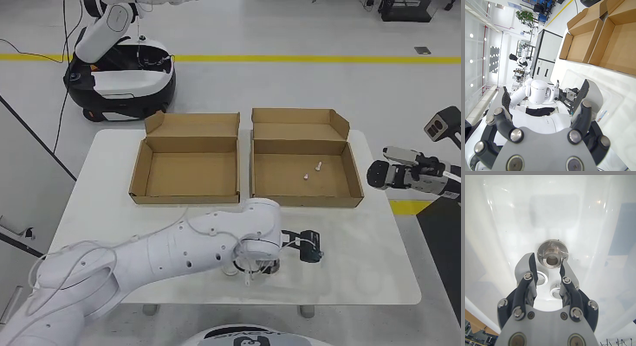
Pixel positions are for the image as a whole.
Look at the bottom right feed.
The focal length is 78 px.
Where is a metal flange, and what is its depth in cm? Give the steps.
Location: (552, 251)
Opposite edges: (541, 264), (563, 243)
Size in pixels = √((563 - 541)² + (264 - 243)²) = 30 px
Physical size ≈ 5.1 cm
Distance from the camera = focal length × physical size / size in pixels = 78 × 5.1 / 30 = 13.3 cm
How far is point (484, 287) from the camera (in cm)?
20.1
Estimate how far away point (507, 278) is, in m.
0.203
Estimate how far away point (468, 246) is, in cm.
15.6
